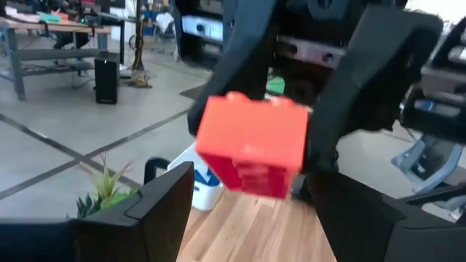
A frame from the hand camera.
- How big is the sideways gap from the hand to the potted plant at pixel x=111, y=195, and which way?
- 7.6 in left
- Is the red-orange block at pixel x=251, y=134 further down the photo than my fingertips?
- no
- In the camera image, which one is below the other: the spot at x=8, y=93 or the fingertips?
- the fingertips
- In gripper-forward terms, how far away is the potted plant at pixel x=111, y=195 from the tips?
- 7.8 in
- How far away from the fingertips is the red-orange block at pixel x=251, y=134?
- 1.8 in
